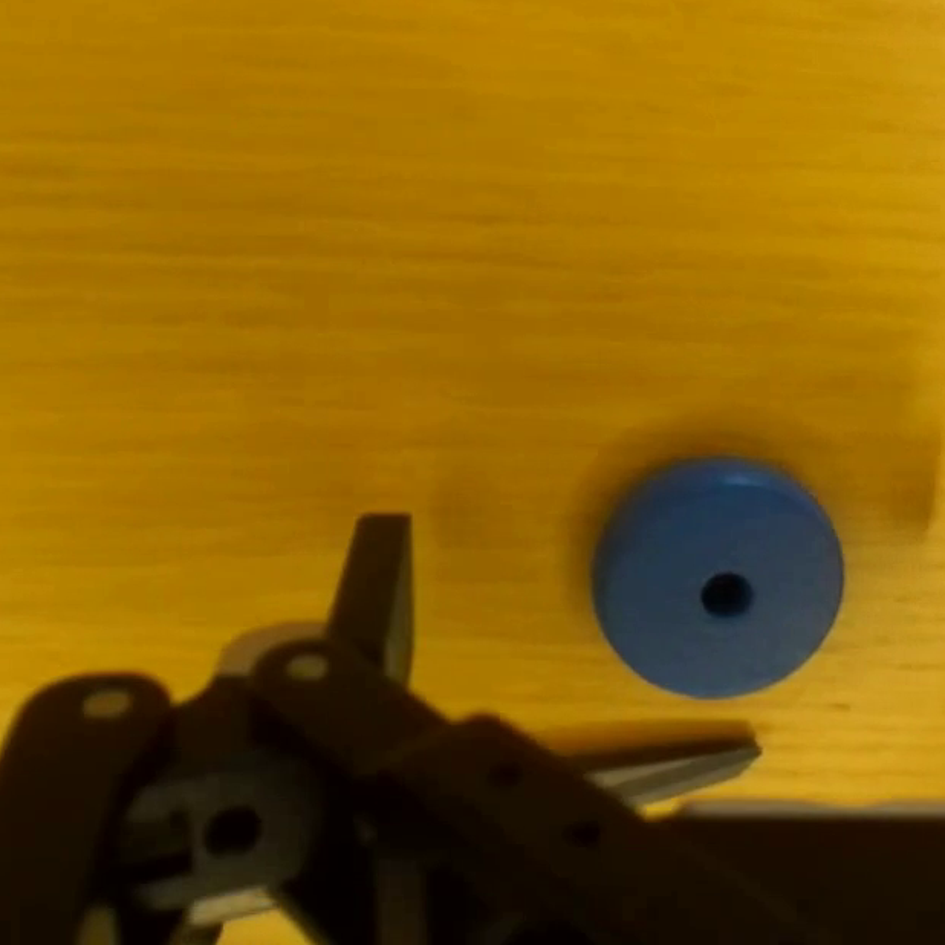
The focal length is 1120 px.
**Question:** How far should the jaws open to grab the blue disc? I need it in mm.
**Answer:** approximately 37 mm

